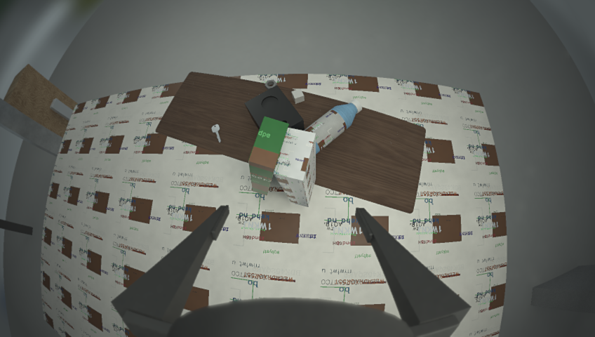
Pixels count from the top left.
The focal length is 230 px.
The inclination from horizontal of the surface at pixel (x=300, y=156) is 0°.
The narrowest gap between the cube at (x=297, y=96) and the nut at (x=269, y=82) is 4.9 cm.
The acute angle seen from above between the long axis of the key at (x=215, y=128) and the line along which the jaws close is 66°.
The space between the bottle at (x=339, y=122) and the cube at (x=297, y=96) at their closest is 7.3 cm.
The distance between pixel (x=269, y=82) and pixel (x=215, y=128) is 17.3 cm.
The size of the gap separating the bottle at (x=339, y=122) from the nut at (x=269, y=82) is 14.8 cm.
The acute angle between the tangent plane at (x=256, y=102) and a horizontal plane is 0°.
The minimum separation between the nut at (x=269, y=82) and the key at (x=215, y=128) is 14.8 cm.
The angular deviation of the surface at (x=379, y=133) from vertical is 90°.
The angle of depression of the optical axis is 71°.
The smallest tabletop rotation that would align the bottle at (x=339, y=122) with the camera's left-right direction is 40°.
